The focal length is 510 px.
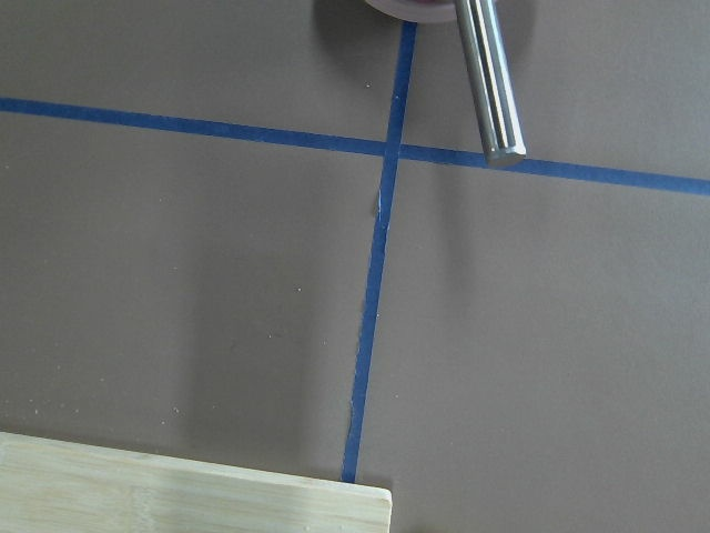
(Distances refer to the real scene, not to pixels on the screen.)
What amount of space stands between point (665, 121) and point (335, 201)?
0.23 meters

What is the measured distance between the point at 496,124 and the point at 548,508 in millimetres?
267

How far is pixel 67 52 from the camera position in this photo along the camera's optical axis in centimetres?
36.3

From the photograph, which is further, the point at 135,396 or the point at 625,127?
the point at 135,396

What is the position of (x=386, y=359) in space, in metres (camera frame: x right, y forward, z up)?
(0.021, 0.356, -0.065)

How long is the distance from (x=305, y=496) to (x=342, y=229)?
18.5 cm

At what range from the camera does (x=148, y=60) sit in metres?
0.36

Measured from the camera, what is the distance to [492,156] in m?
0.24

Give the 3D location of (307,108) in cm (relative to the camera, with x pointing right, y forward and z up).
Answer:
(-3.3, 35.3, 10.8)

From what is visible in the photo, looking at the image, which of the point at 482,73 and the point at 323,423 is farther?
the point at 323,423

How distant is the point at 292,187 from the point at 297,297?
7.7cm

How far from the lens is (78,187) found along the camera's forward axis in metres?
0.36

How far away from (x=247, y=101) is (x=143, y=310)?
6.48 inches

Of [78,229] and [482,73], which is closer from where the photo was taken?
[482,73]

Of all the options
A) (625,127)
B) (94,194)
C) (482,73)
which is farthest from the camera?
(94,194)

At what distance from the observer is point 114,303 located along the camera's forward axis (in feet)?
1.20

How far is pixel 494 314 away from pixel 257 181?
0.614 feet

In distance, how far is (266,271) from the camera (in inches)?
14.13

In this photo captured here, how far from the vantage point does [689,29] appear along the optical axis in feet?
1.11

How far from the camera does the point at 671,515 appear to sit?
13.66 inches

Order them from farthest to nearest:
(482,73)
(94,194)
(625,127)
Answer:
1. (94,194)
2. (625,127)
3. (482,73)

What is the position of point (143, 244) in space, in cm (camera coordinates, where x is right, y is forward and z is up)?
(-15.1, 36.4, 1.4)

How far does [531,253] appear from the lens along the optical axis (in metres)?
0.35
